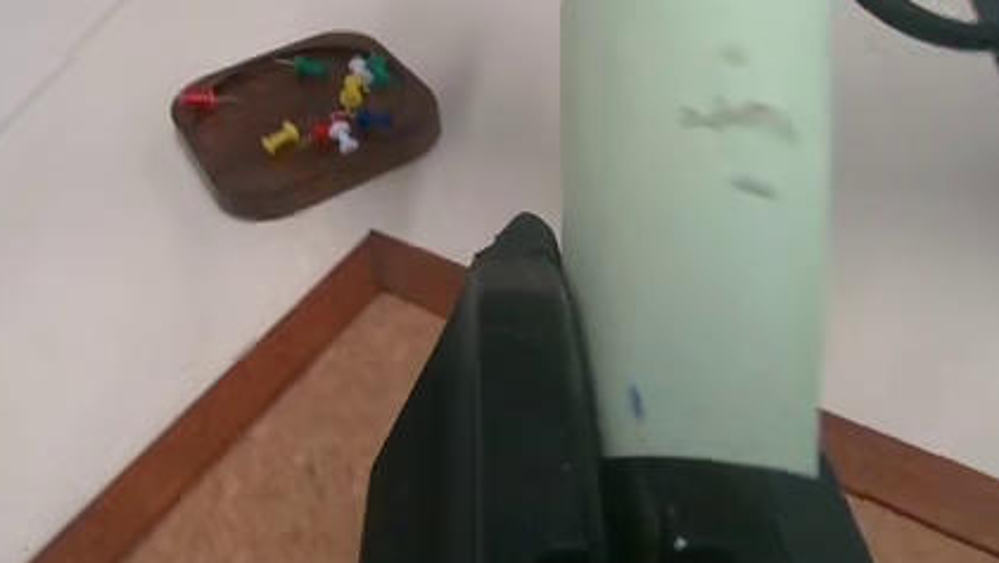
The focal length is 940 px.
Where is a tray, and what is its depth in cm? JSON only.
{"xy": [309, 122], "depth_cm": 34.8}
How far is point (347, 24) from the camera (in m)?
0.428
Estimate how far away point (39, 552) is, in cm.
21.5
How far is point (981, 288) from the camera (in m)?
0.271
